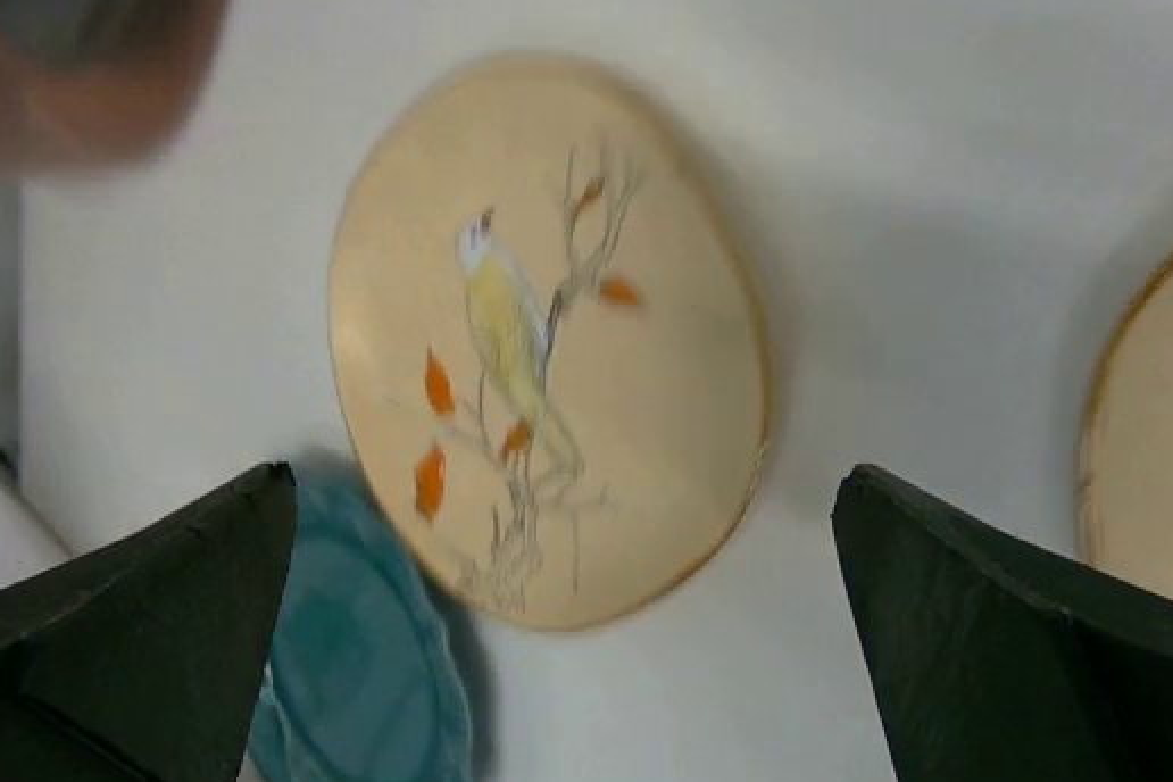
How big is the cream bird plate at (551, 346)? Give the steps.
True span ≈ 19.1 cm
Edge pixels: (430, 95), (655, 597)
Span in the image = √((655 - 430)² + (597 - 95)²) = 550 px
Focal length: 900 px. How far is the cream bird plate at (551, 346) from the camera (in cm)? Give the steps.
Depth = focal length × true span / span in the image = 900 × 19.1 / 550 = 31.3 cm
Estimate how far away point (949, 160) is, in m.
0.239
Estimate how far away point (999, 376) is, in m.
0.238
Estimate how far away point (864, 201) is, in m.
0.254
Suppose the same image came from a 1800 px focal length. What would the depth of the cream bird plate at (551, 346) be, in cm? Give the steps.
Depth = focal length × true span / span in the image = 1800 × 19.1 / 550 = 62.5 cm
